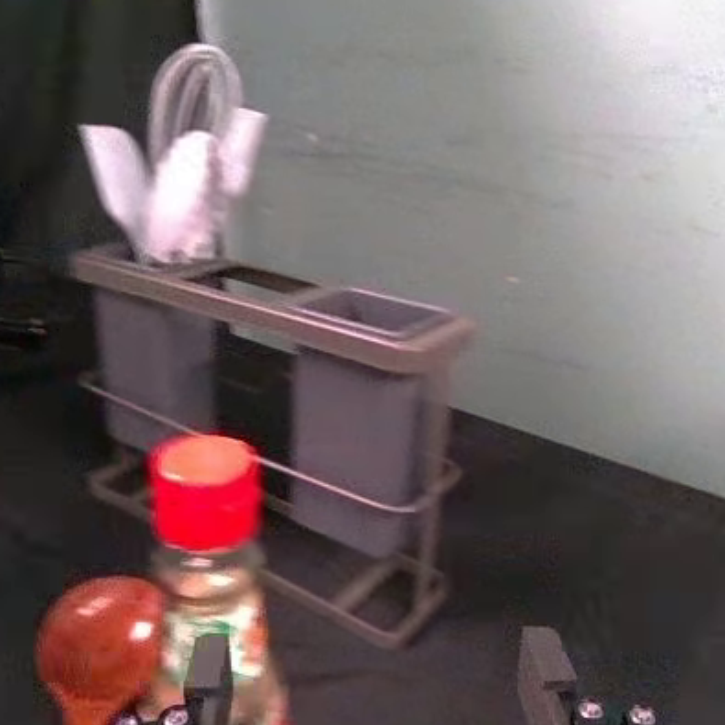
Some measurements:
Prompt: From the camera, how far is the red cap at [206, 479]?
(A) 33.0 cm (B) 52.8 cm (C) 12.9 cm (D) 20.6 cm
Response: (D) 20.6 cm

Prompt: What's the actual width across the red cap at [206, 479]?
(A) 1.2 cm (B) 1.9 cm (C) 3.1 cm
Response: (C) 3.1 cm

